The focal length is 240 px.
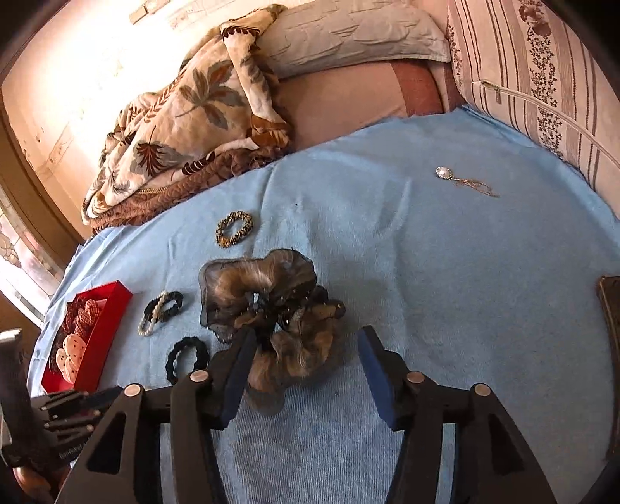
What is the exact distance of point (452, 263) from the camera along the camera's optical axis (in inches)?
6.42

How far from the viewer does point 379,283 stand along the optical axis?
7.02 inches

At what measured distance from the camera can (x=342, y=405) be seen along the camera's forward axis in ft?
0.43

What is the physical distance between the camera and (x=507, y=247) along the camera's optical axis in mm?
149

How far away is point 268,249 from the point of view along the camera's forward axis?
25.4 centimetres

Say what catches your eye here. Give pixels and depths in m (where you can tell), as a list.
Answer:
- chain (469, 183)
- patterned blanket (186, 113): 0.350 m

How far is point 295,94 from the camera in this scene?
38.5 centimetres

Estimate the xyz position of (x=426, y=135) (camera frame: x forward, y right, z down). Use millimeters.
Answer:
(309, 196, -216)

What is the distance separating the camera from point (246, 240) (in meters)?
0.28

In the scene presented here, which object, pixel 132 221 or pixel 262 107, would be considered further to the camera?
pixel 132 221

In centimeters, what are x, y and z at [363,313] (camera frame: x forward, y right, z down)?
(16.8, 4.2, 3.3)

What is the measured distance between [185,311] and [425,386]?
24.5 cm

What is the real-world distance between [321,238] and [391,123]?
12.98 inches

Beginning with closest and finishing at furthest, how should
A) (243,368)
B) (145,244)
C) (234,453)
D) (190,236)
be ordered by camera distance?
(243,368), (234,453), (190,236), (145,244)

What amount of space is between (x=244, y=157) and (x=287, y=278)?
0.40 m

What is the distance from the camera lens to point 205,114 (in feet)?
1.19

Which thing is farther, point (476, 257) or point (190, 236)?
point (190, 236)

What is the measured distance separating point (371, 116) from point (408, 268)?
0.39 m
